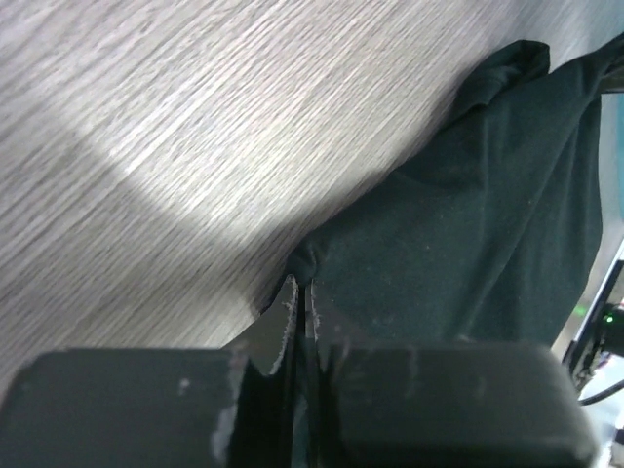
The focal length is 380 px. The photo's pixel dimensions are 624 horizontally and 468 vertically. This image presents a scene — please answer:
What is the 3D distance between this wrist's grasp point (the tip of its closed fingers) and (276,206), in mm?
34

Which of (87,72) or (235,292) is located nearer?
(87,72)

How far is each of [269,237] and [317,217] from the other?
0.026 metres

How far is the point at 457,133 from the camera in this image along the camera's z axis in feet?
0.672

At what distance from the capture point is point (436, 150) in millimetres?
200

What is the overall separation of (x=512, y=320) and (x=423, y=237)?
0.397ft

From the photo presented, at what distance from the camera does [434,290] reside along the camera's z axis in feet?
0.651

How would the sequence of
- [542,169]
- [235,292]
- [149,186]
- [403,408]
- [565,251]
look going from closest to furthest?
[403,408] < [149,186] < [235,292] < [542,169] < [565,251]

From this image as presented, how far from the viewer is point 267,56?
0.470ft

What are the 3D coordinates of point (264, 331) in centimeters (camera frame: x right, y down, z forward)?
(-1.1, 2.3, 9.1)

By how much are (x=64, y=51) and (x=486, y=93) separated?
19.6 centimetres

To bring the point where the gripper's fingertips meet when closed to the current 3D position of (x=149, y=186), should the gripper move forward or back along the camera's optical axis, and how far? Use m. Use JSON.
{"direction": "back", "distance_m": 0.023}

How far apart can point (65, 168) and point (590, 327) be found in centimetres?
60.5

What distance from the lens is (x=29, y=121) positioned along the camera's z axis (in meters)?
0.103

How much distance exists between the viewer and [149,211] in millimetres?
127

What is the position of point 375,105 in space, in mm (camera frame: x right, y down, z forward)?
(30, -63, 184)

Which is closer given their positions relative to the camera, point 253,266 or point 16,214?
point 16,214

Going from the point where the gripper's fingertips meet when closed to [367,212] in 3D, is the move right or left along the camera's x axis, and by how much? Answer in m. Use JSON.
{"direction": "right", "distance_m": 0.028}

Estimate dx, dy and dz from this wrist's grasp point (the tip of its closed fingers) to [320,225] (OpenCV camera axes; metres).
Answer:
(0.007, -0.023, 0.026)

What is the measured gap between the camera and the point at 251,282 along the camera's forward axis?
0.521 feet

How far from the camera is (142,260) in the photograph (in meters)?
0.129

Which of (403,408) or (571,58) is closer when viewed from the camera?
(403,408)

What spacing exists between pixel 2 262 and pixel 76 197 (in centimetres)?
2.6

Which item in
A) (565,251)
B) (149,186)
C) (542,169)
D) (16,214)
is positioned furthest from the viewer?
(565,251)

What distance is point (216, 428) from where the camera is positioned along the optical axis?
3.0 cm

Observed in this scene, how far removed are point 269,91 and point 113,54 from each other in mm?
55

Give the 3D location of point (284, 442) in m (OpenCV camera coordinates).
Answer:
(-0.005, 0.037, 0.068)
